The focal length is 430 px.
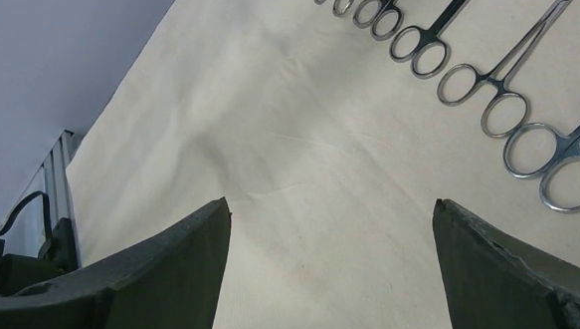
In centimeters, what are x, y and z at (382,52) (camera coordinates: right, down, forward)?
(6.8, -8.2, 30.8)

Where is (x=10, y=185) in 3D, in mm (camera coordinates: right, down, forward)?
(-478, 37, 791)

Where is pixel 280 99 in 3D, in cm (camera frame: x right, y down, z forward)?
(-0.7, -5.6, 37.3)

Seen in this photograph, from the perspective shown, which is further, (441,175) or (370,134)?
(370,134)

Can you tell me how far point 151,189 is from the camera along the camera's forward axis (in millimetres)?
473

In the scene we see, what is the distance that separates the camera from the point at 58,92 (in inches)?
28.82

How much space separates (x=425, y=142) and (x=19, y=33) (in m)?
0.65

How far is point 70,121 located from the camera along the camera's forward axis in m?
0.77

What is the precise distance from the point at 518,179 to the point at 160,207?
1.124 feet

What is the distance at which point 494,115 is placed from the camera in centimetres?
23.1

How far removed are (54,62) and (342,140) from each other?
1.918 ft

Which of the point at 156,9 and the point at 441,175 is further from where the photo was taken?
the point at 156,9

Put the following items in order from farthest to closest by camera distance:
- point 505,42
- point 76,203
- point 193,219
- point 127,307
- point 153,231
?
1. point 76,203
2. point 153,231
3. point 505,42
4. point 193,219
5. point 127,307

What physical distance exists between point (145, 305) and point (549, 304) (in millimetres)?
73

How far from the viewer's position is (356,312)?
0.25m

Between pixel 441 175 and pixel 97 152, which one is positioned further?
pixel 97 152

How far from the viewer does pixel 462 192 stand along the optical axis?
0.755 ft

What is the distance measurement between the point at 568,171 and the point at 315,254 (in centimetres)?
15.9

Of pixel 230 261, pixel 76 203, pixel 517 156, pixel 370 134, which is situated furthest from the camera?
pixel 76 203

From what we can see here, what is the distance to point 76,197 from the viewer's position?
2.019 feet

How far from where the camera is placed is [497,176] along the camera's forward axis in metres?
0.22

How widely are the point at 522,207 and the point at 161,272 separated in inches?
7.15

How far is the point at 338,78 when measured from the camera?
0.33m
